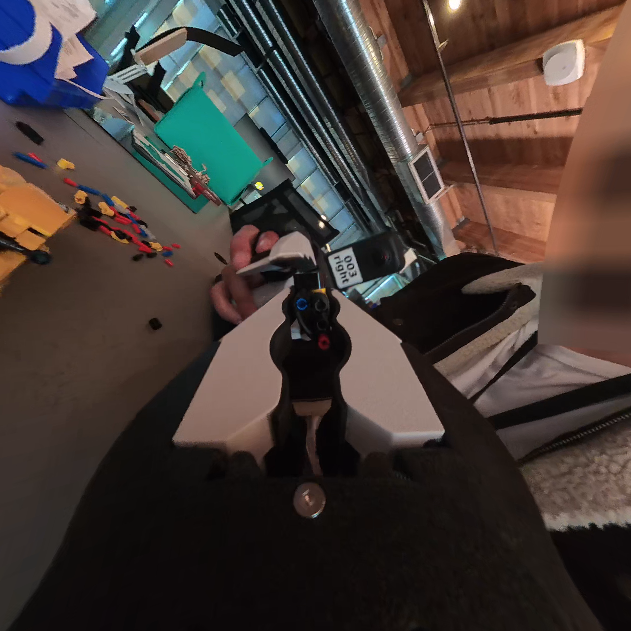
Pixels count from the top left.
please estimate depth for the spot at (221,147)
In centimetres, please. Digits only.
115.8
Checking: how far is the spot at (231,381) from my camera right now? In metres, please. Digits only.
0.079
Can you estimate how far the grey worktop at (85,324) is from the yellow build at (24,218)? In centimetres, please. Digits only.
6.9
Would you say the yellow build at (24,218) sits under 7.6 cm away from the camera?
No
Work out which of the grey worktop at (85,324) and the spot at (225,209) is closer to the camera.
grey worktop at (85,324)
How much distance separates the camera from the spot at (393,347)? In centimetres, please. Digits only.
9.2
